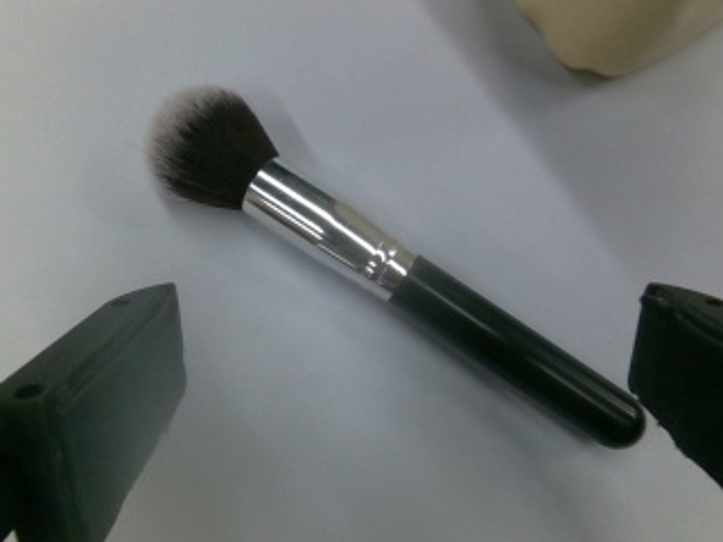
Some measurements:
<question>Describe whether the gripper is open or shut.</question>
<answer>The gripper is open, with its jaws spread apart.</answer>
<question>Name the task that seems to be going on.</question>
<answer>Picking up a brush</answer>
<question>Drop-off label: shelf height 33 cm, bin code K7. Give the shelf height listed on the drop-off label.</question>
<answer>33 cm</answer>
<question>Estimate how far from the lens pixel [586, 495] is. (in mm) Answer in a sentence.</question>
<answer>By my estimate, pixel [586, 495] is 141 mm from the camera.</answer>
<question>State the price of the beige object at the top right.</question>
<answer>Can't tell from the photo</answer>
<question>From this vantage point, how far off is pixel [195, 351]? (in mm) Answer in a sentence.</question>
<answer>Measured from the camera, pixel [195, 351] is 149 mm away.</answer>
<question>Please estimate how far the makeup brush located at [382, 263] lies from pixel [371, 84]. (in mm) Answer in a sentence.</question>
<answer>The distance of the makeup brush located at [382, 263] from pixel [371, 84] is about 66 mm.</answer>
